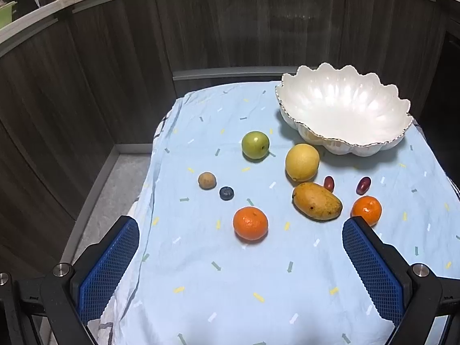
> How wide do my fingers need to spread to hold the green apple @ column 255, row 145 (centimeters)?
4.8
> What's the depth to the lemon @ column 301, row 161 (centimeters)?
37.2
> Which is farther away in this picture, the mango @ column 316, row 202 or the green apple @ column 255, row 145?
green apple
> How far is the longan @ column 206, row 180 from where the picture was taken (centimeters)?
38.4
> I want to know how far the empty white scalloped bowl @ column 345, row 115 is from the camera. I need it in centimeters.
51.0
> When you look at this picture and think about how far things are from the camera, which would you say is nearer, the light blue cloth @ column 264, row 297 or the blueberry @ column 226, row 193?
light blue cloth
